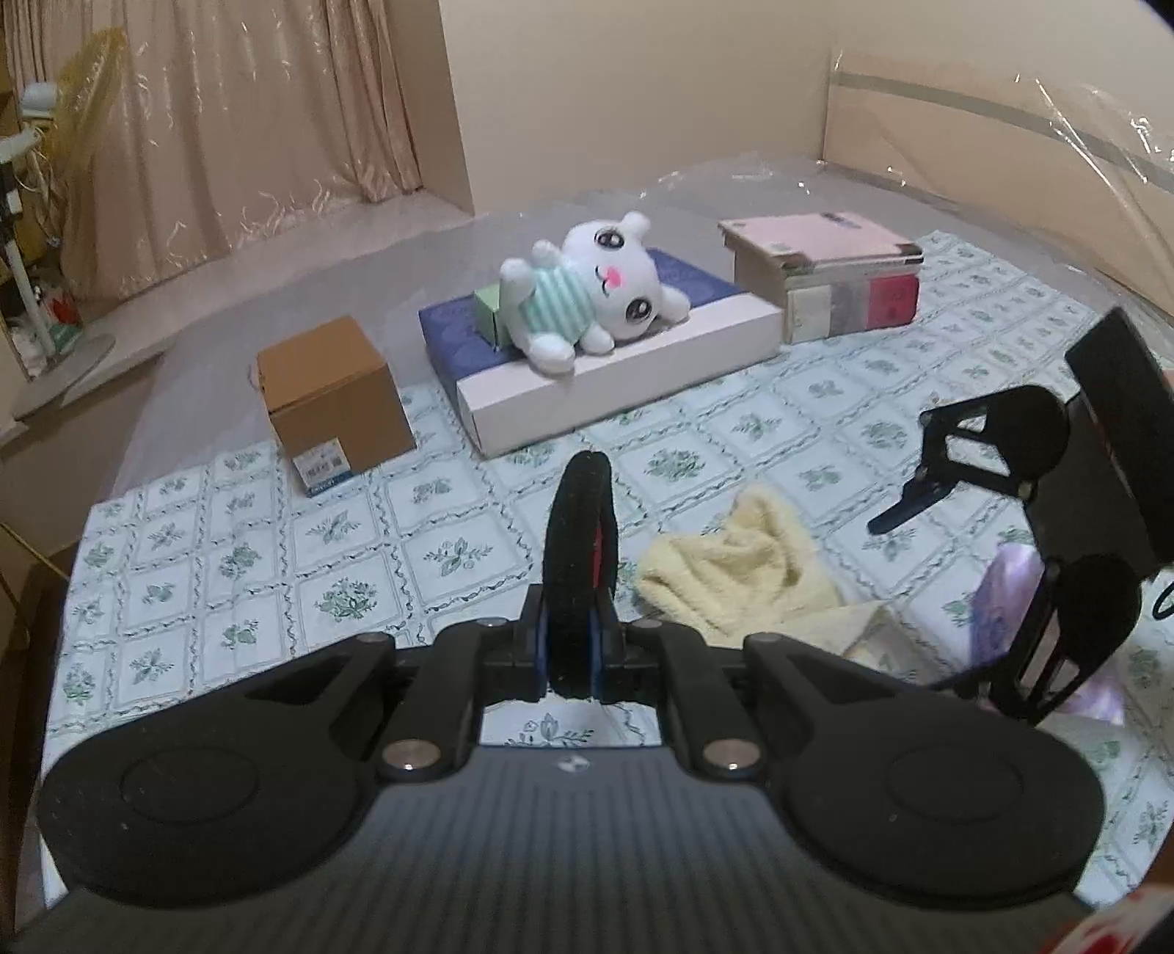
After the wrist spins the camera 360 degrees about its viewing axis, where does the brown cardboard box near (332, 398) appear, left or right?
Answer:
left
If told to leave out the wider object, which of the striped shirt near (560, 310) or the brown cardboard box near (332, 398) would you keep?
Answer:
the striped shirt
